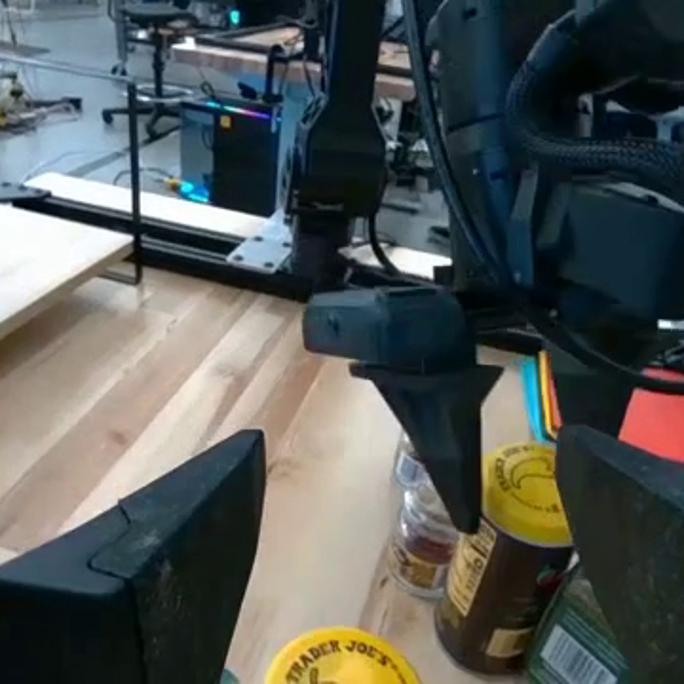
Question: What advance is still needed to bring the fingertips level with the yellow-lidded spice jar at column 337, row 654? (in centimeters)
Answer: 4.3 centimetres

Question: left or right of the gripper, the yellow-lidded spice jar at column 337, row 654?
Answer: Left

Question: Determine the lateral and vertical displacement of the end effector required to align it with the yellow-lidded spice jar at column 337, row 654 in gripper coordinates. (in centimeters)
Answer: Left 1.3 centimetres; down 9.2 centimetres

